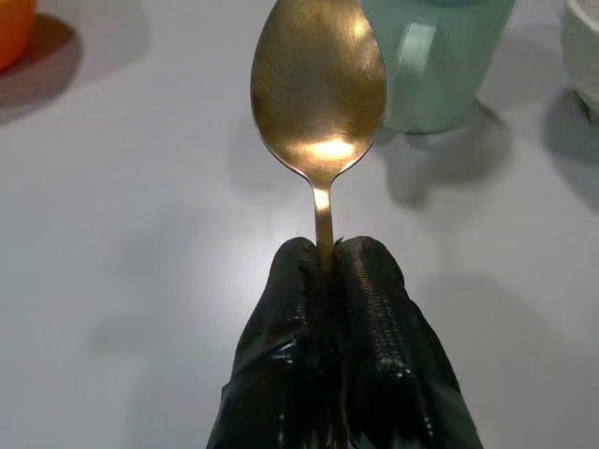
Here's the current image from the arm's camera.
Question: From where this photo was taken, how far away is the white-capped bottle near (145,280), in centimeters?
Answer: not in view

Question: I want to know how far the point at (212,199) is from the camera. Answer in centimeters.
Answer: 19.1 centimeters

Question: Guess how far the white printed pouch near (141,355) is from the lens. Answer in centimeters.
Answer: no white printed pouch in view

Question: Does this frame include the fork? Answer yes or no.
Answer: no

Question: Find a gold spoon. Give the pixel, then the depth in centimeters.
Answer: (318,89), 11.7 centimeters

